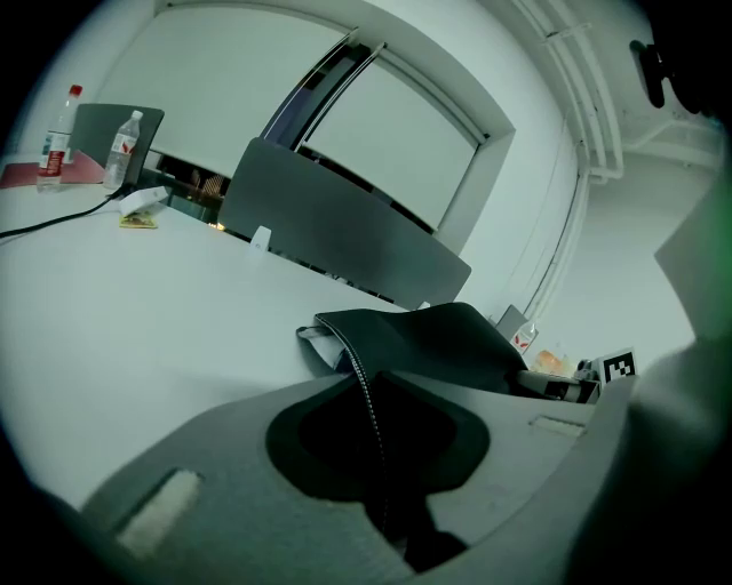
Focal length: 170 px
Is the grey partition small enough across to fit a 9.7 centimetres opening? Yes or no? no
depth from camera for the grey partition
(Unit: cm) 42.3
